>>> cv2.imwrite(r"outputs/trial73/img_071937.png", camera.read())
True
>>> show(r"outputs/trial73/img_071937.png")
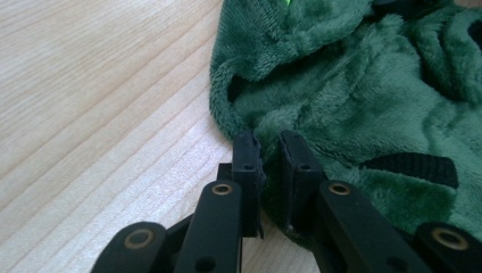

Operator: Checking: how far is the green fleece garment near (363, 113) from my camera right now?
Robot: About 9.8 cm
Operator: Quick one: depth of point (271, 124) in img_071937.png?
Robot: About 9.4 cm
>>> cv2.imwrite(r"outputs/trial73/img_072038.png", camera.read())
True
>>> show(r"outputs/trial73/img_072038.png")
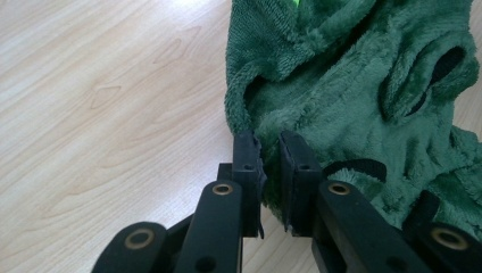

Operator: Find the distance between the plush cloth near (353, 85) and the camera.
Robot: About 10.0 cm
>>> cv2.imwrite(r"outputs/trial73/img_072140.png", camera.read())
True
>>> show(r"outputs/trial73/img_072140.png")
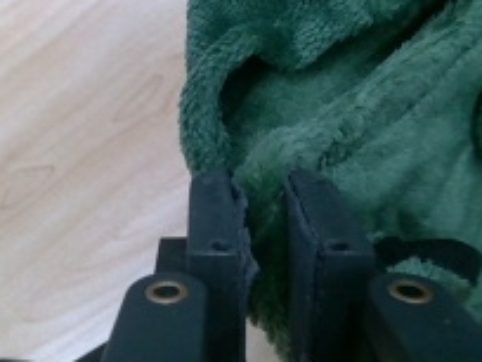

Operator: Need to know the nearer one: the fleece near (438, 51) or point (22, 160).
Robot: The fleece near (438, 51)
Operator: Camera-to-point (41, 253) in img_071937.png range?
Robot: About 9.4 cm
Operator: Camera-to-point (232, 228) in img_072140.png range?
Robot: About 8.1 cm
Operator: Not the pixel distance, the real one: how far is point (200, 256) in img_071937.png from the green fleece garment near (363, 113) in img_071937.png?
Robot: About 8.2 cm
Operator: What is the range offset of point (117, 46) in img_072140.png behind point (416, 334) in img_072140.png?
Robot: About 21.5 cm
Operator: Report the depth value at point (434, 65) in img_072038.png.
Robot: About 11.3 cm
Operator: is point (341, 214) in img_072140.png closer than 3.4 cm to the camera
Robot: Nope
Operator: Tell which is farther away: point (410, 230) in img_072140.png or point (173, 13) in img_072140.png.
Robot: Point (173, 13) in img_072140.png
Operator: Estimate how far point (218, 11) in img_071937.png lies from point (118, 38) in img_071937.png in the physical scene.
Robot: About 5.6 cm
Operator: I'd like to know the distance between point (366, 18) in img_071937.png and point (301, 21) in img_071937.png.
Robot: About 4.3 cm
